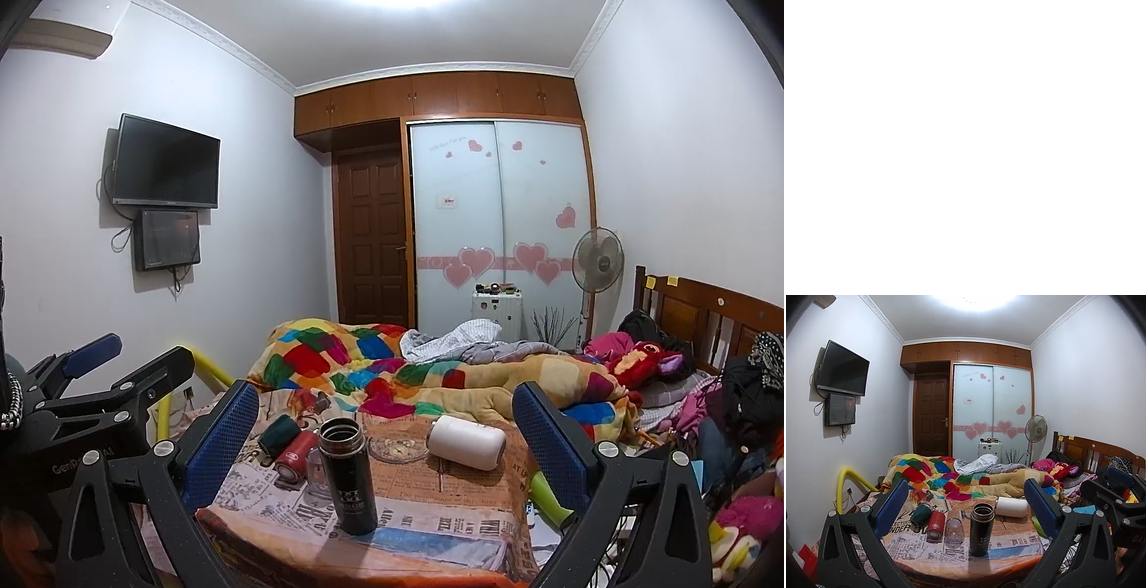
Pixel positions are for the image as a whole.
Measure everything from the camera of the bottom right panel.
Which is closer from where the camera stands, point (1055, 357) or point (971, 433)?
point (1055, 357)

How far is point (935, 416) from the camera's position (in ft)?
9.60

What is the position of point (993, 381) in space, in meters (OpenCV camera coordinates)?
(0.472, -1.048, 2.261)

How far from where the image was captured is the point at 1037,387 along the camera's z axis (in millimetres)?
2134

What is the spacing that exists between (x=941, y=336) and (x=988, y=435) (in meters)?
2.06

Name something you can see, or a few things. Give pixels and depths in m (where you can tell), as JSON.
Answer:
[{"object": "yellow pipe", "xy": [840, 486]}, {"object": "clear glass", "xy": [954, 529]}, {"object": "black flask", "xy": [981, 529], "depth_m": 0.299}, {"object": "white cup", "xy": [1011, 507], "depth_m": 0.501}, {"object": "patchwork quilt", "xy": [966, 477], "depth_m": 1.075}, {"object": "dark green cup", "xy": [920, 514], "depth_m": 0.466}]

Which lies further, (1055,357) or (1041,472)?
(1055,357)

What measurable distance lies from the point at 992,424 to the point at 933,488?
1.71 meters

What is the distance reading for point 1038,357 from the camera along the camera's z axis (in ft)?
6.16

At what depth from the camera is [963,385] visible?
2.28 meters

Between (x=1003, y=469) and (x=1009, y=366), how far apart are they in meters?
1.99

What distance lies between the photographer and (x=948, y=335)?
1983mm

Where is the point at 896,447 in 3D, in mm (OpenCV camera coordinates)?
(-1284, 116, 2314)

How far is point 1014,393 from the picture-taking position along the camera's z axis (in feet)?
7.51

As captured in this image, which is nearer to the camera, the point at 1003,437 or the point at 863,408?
the point at 863,408

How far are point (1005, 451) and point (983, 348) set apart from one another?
195.1 centimetres

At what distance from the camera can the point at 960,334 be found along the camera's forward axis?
1931mm

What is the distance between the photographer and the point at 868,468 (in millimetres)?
1419
